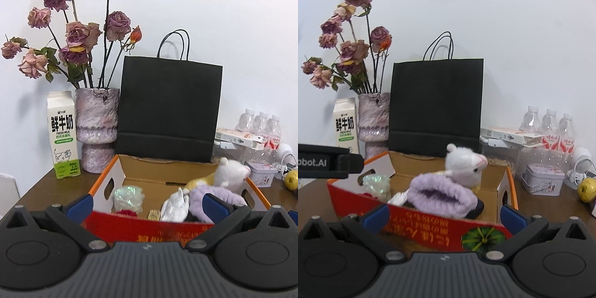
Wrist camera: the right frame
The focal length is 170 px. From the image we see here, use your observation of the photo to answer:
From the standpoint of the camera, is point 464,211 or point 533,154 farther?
point 533,154

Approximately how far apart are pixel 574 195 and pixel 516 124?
286 millimetres

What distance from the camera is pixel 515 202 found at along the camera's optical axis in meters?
0.233

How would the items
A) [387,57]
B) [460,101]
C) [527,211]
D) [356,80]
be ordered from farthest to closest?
1. [387,57]
2. [356,80]
3. [460,101]
4. [527,211]

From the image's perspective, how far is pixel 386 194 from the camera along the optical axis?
33.3 centimetres

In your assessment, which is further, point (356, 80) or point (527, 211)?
point (356, 80)

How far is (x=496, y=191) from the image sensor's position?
412 mm

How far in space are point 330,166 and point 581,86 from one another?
659 millimetres

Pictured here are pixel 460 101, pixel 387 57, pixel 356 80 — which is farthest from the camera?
pixel 387 57

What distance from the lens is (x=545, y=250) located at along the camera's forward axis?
0.050 metres

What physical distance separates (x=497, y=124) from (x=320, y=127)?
2.659 feet

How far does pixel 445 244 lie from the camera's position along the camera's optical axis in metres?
0.215

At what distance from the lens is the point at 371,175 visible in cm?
33.6

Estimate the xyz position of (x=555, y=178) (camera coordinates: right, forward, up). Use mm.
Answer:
(287, 381, -70)

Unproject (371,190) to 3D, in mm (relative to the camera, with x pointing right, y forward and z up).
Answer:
(-151, 312, -82)

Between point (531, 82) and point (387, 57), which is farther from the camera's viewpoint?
point (387, 57)

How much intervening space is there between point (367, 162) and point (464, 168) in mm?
260

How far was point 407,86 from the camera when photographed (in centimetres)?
43.7

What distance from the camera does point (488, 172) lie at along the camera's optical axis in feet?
1.340

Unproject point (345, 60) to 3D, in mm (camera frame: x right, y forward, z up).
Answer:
(-263, 346, 238)

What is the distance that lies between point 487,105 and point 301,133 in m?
1.010

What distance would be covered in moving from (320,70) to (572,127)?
78.1 cm

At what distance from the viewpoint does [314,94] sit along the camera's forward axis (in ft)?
2.127
